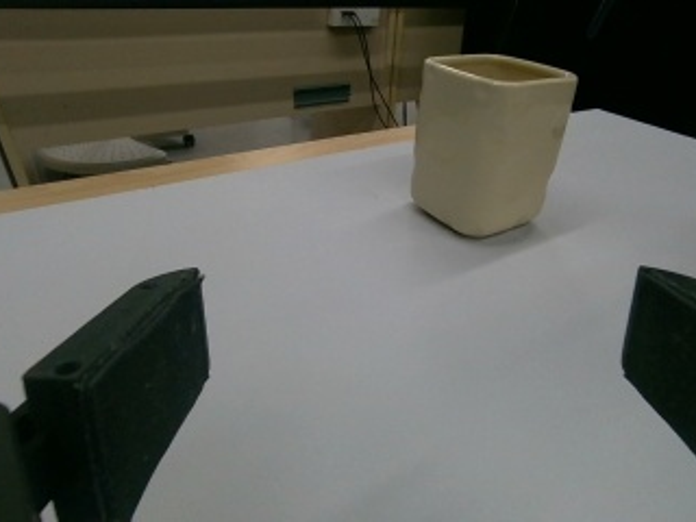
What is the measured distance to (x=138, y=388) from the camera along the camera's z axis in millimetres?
70

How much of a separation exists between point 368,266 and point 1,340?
0.195m

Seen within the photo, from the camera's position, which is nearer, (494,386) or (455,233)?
(494,386)

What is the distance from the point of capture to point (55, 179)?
177.8 cm

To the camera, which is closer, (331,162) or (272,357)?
(272,357)

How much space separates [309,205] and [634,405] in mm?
249

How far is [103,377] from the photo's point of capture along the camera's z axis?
2.43 inches

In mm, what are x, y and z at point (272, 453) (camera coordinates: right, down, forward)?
(-29, 75, 186)

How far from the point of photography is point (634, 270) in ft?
1.000

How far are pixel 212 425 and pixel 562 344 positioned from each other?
0.176 m

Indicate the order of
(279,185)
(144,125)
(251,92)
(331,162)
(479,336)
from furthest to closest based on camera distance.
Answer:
(251,92), (144,125), (331,162), (279,185), (479,336)

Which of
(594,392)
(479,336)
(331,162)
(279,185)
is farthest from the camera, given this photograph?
(331,162)

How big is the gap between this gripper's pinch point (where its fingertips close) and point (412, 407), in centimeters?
11.0

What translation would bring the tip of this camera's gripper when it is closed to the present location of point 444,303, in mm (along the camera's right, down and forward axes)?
(42, 17, 156)

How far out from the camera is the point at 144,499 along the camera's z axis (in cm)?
17.0

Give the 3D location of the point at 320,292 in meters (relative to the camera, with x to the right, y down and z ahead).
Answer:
(-0.015, 0.018, 0.275)

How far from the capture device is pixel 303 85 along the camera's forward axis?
59.40 inches

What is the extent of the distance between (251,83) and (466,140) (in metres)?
1.277

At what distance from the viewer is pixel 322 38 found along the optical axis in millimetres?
1453

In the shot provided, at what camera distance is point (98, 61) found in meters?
1.208

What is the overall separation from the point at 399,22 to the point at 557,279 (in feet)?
4.821

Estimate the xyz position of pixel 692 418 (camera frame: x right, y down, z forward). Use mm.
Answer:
(59, 27, 78)

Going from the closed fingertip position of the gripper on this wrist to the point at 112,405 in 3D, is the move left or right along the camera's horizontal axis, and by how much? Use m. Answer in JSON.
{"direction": "left", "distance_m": 0.045}

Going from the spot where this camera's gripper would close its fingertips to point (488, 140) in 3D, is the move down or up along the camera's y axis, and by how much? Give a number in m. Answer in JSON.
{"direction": "up", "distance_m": 0.081}

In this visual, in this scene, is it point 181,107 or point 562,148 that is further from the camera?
point 181,107

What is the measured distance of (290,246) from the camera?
0.315m

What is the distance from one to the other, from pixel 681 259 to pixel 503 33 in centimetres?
125.7
